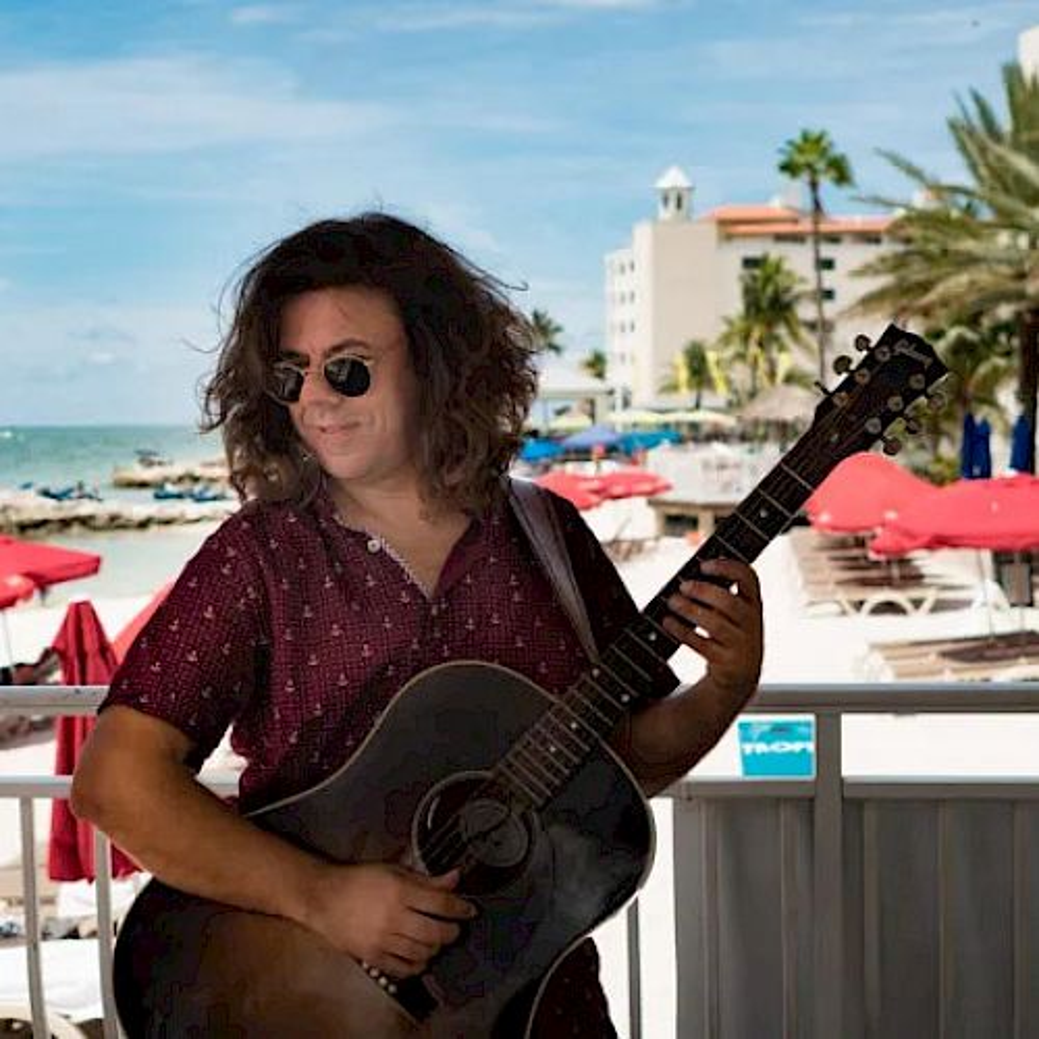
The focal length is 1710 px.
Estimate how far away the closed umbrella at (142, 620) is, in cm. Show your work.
Edges: (171, 581), (116, 659)
Actual size: about 41.2 cm
Size in the image = sqrt((171 - 116)^2 + (659 - 581)^2) = 95 px
Depth = focal length * actual size / size in the image = 1710 * 41.2 / 95 = 741.6 cm
